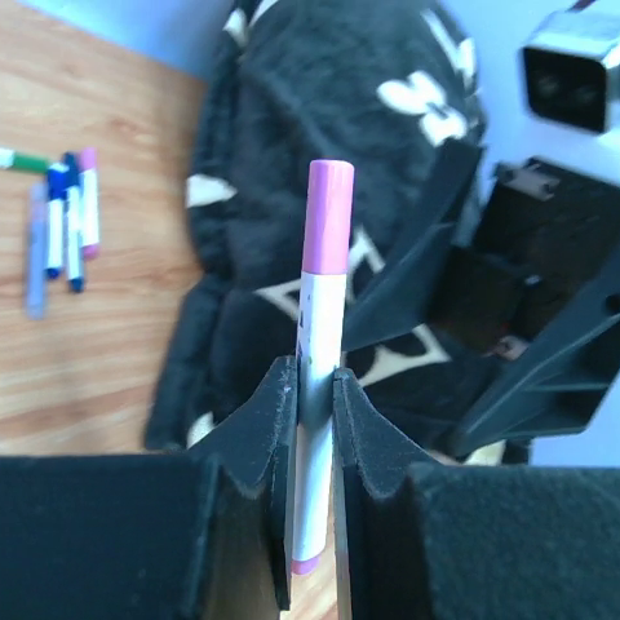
The estimated length of the pink-purple cap at (x=327, y=209) is 3.0 cm.
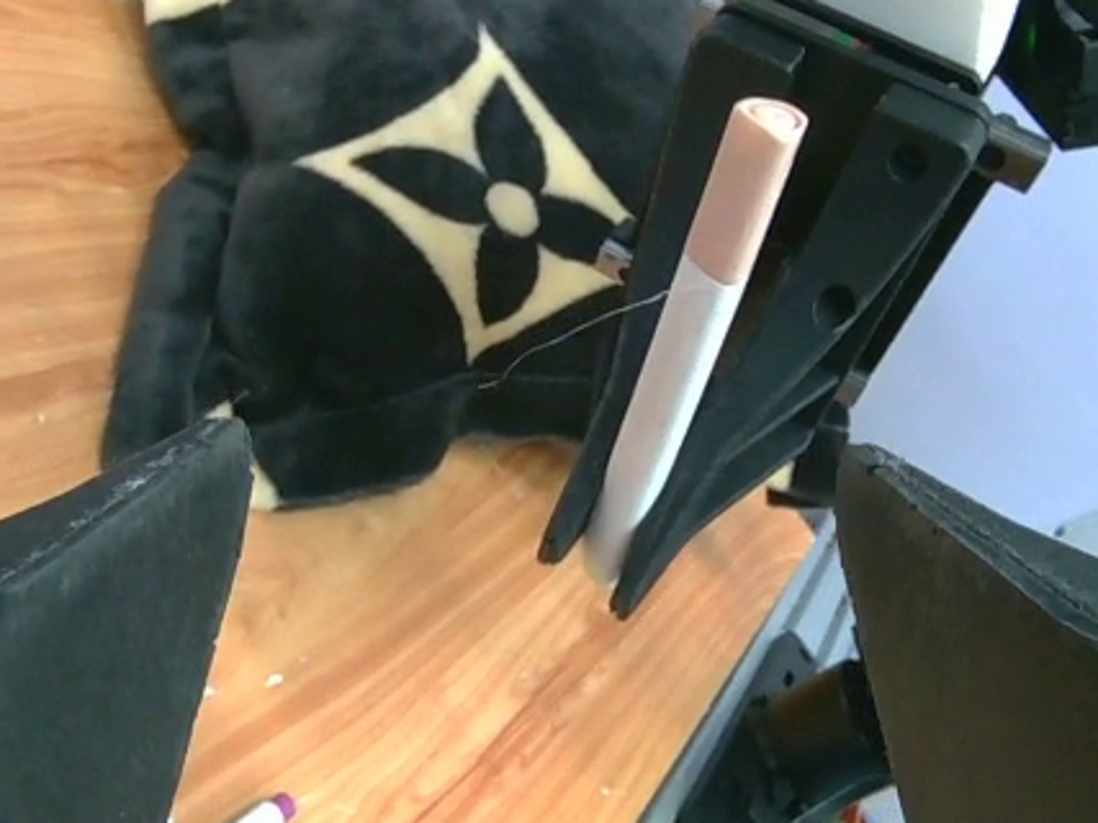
The estimated length of the pale pink cap at (x=765, y=127) is 3.1 cm.
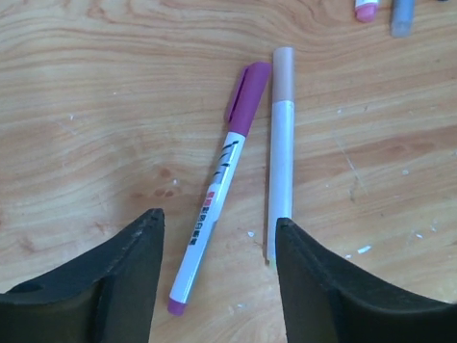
The estimated length of the purple pen cap at (x=256, y=74) is 4.0 cm.
